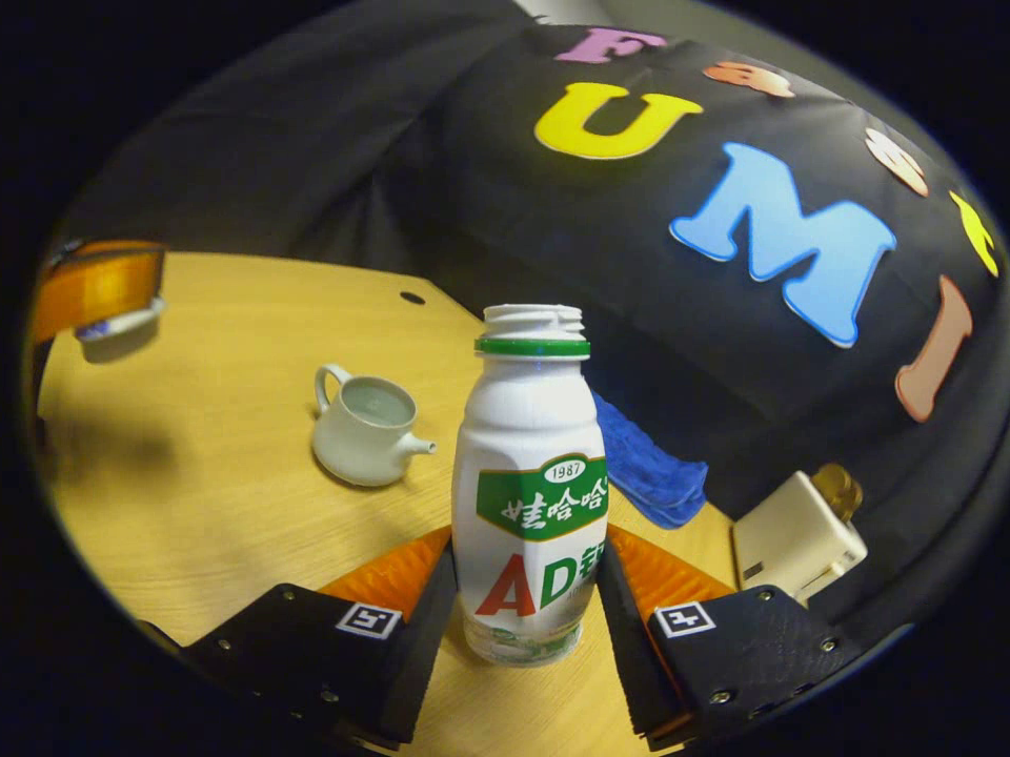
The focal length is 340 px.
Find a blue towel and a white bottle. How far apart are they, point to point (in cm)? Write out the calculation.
Blue towel: at (657, 479), depth ≈ 42.2 cm
White bottle: at (530, 466), depth ≈ 9.2 cm
Gap across the image ≈ 21.4 cm
Depth gap = 42.2 − 9.2 = 33.0 cm
Straight-line distance = √(gap across the image² + depth gap²) = √(21.4² + 33.0²) = 39.3 cm
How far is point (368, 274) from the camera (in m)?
0.646
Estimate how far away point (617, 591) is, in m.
0.090
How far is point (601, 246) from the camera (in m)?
0.537
